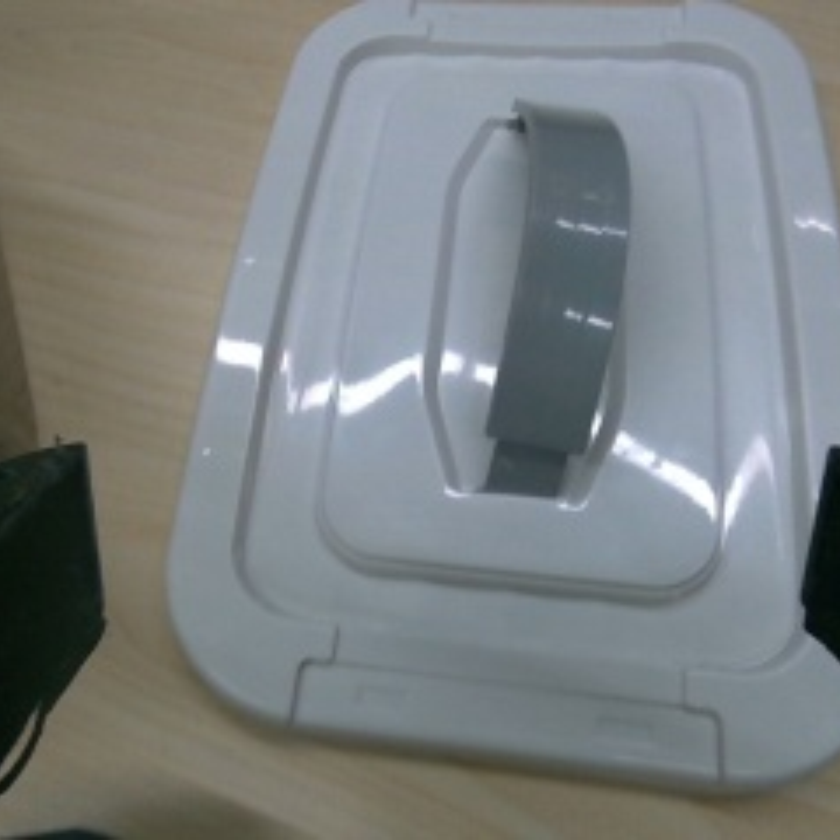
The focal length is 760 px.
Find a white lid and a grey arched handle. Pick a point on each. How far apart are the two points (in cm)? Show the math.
White lid: pixel (411, 607), depth ≈ 18.4 cm
Grey arched handle: pixel (575, 239), depth ≈ 17.7 cm
Offset across the image ≈ 9.5 cm
Depth offset = 18.4 - 17.7 = 0.7 cm
Straight-line distance = √(offset across the image² + depth offset²) = √(9.5² + 0.7²) = 9.5 cm
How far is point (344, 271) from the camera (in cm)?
22.5
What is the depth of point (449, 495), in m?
0.191
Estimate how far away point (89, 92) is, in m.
0.277
